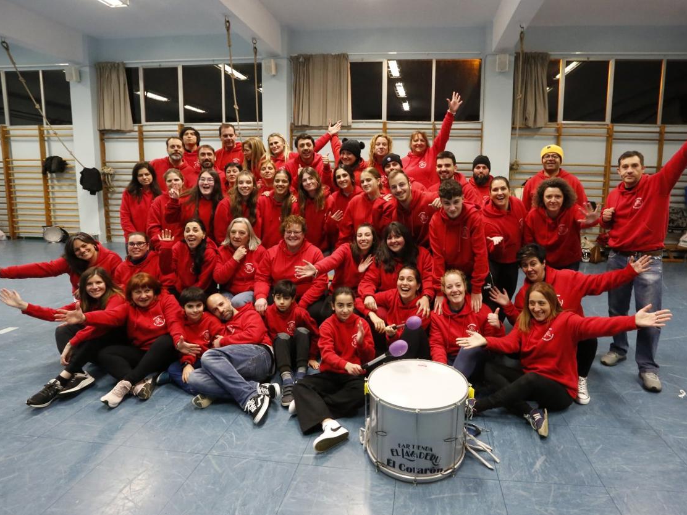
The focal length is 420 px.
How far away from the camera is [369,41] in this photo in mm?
8084

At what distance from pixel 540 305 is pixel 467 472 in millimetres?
1163

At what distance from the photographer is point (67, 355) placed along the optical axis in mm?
3136

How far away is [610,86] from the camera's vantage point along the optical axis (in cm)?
790

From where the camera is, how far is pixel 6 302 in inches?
117

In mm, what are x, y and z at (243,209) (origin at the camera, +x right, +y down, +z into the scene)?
(-949, -454, 4046)

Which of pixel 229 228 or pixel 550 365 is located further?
pixel 229 228

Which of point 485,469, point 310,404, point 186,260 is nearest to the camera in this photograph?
point 485,469

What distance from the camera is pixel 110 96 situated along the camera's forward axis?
29.7 ft

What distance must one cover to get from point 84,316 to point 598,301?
213 inches

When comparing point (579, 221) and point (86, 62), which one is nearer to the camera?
point (579, 221)

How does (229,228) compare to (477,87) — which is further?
(477,87)

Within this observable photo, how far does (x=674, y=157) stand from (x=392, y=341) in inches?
91.0

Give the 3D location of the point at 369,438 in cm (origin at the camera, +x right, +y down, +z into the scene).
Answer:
(14, 94, 221)

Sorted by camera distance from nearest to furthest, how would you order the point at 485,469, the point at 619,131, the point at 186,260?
the point at 485,469 → the point at 186,260 → the point at 619,131

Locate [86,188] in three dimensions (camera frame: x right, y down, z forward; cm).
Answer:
(-548, -147, 918)

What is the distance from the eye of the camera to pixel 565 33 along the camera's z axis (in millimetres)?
7642

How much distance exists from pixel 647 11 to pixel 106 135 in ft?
34.8

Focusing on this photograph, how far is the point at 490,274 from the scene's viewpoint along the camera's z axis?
3544mm

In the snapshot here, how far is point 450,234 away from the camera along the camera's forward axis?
326cm

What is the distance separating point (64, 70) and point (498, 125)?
899 cm

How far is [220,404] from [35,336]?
2397 mm

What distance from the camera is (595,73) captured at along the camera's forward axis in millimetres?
7973
